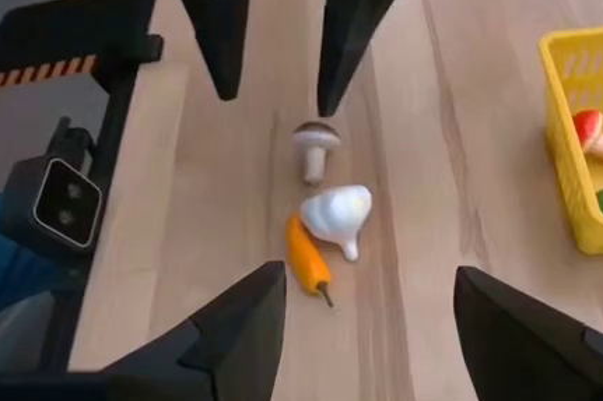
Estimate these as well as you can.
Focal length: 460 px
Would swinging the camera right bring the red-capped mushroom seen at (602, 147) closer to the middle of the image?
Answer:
yes
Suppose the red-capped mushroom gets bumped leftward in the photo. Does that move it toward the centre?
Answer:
yes
